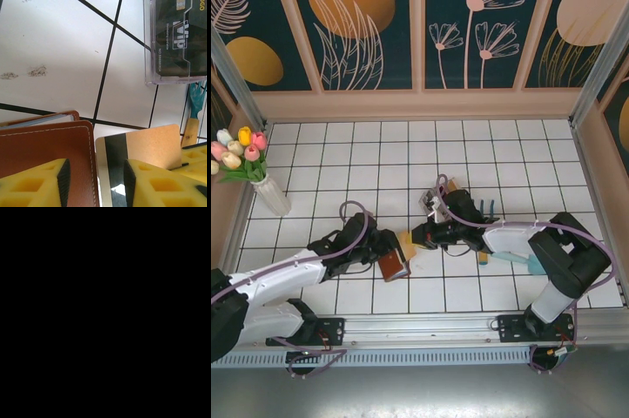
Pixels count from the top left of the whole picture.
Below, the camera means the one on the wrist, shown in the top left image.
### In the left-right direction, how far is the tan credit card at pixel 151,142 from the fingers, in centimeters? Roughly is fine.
Roughly 3cm to the right for the tan credit card at pixel 151,142.

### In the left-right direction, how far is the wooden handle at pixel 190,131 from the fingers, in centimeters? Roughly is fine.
Roughly 17cm to the right for the wooden handle at pixel 190,131.

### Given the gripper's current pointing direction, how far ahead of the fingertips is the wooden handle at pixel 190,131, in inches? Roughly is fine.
Around 7in forward.

